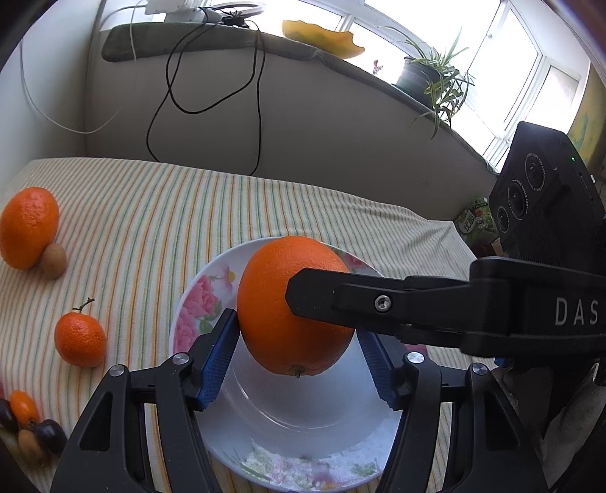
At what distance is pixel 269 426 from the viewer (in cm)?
10.2

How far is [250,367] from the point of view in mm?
126

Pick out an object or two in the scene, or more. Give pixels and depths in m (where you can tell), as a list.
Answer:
- stem (80,308)
- white floral plate (197,303): 0.119 m
- large orange (280,311): 0.091 m
- small brown fruit (53,261)
- black bar (378,303): 0.061 m
- potted plant (431,83): 0.303 m

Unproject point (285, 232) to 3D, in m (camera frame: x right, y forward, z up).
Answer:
(-0.013, 0.227, 0.018)

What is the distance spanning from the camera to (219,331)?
0.092 m

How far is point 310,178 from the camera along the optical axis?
0.522 m

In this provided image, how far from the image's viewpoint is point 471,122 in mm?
1122

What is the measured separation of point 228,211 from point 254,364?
0.145 meters

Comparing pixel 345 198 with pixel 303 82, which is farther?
pixel 303 82

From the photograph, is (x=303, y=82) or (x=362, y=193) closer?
(x=303, y=82)

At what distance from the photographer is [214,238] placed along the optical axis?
191 millimetres

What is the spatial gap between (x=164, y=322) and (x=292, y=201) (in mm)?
189

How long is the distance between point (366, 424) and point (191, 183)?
268mm

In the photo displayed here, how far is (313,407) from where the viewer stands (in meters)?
0.124

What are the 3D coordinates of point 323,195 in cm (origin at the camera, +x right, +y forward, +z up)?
(3.4, 30.1, 7.4)

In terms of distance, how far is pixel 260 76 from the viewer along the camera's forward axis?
32.2cm

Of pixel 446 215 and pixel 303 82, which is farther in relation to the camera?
pixel 446 215

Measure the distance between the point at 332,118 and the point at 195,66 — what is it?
11.31 inches
